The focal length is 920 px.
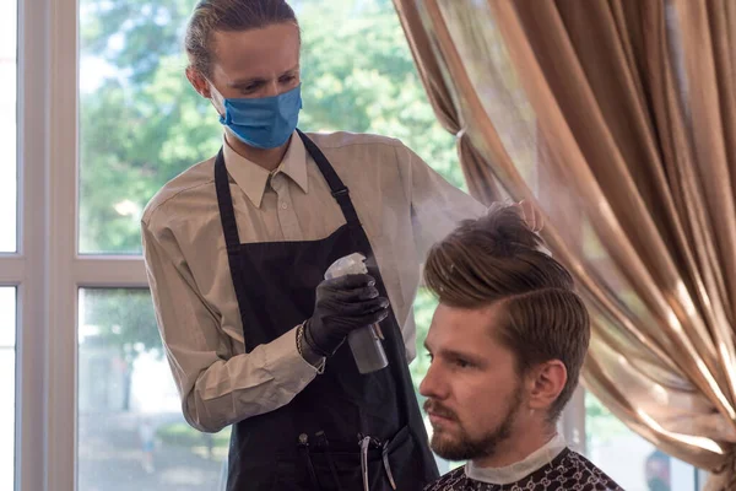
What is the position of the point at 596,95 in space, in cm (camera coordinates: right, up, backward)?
(66, 43, -265)

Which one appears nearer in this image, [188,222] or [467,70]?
[188,222]

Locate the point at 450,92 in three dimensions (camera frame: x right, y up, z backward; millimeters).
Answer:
(236, 435, -2625)

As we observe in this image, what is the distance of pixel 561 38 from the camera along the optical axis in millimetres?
2584

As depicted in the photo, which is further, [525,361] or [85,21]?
[85,21]

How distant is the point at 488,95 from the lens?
2.62 metres

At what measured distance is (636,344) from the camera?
262cm

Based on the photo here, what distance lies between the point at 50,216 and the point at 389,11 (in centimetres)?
120

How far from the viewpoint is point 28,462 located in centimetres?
275

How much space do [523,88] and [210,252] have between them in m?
1.10

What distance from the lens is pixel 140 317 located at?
2.81 meters

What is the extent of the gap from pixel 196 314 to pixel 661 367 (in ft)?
4.59

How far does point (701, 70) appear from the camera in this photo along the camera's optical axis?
260 centimetres

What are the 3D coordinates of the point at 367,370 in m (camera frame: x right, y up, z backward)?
(0.00, -0.25, -1.84)

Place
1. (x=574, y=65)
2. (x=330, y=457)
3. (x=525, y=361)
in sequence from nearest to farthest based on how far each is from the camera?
(x=525, y=361) → (x=330, y=457) → (x=574, y=65)

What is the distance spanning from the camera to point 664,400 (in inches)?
105

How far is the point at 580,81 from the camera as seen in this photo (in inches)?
102

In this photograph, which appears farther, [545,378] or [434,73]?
[434,73]

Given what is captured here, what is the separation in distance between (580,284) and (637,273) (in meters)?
0.16

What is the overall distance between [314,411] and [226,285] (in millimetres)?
324

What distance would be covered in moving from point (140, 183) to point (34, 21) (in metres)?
0.57

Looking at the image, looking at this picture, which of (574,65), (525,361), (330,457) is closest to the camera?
(525,361)

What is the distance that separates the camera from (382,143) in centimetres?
209
